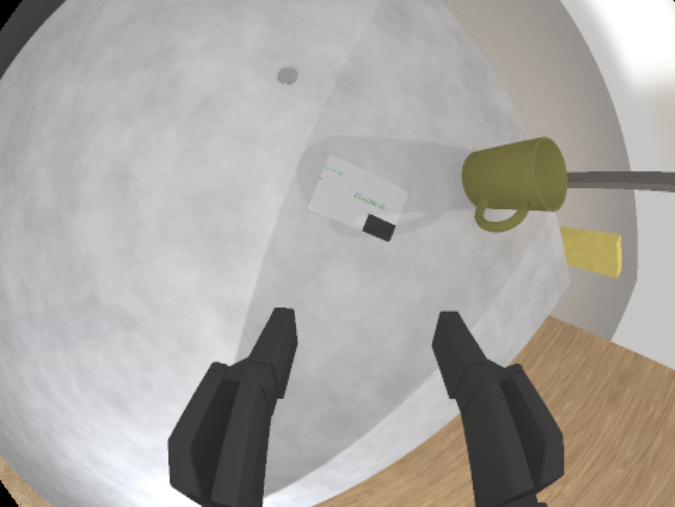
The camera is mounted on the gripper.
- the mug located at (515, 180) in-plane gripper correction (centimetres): 13.7 to the right / 7.6 up
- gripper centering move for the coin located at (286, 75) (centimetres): 7.0 to the left / 16.7 up
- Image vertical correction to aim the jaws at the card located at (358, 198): up
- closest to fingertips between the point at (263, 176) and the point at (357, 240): point at (357, 240)
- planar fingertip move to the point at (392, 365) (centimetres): 3.9 to the right / 13.7 down
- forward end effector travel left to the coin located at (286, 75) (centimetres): 13.6
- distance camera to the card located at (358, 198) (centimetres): 23.4
